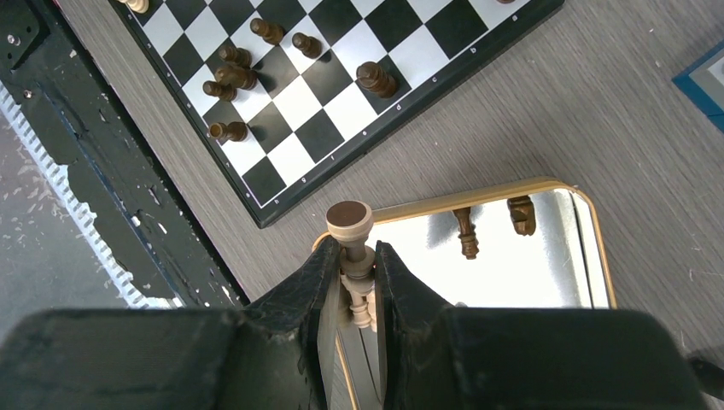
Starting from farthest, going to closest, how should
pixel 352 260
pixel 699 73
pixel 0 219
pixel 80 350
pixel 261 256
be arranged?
pixel 0 219, pixel 261 256, pixel 699 73, pixel 352 260, pixel 80 350

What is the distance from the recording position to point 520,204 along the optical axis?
254 millimetres

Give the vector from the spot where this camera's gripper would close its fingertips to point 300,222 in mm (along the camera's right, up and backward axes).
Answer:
(-53, 2, -178)

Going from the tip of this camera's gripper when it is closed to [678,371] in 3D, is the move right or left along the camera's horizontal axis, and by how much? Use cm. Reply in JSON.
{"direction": "right", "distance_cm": 3.0}

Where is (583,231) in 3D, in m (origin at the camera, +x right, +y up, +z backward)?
(0.155, -0.018, -0.258)

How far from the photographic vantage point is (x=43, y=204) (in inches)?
16.11

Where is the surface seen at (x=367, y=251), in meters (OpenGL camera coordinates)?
(0.001, -0.017, -0.140)

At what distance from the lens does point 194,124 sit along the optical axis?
325mm

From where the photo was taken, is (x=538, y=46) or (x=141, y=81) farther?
(x=141, y=81)

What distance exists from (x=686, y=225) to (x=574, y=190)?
107mm

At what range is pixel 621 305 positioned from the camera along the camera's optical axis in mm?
266

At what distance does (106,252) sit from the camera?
394mm

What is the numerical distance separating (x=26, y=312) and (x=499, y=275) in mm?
545

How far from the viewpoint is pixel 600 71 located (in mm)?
247

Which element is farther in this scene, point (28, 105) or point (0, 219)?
point (0, 219)

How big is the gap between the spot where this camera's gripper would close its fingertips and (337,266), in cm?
3.0

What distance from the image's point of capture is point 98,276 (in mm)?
403

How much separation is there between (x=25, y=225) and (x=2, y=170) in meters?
0.068

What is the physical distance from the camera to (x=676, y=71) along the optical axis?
0.236 metres

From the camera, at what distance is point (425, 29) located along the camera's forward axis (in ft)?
0.848

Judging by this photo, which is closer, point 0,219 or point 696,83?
point 696,83

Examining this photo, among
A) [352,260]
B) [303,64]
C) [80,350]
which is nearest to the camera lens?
[80,350]

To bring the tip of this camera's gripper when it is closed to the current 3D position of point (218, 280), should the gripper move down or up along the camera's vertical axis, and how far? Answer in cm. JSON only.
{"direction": "down", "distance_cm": 5.6}

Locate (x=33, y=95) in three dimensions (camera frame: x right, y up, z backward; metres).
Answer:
(-0.348, 0.117, -0.385)

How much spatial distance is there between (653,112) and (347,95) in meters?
0.209

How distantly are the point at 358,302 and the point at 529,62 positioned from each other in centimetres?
22.1

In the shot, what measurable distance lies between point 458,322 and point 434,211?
0.673 ft
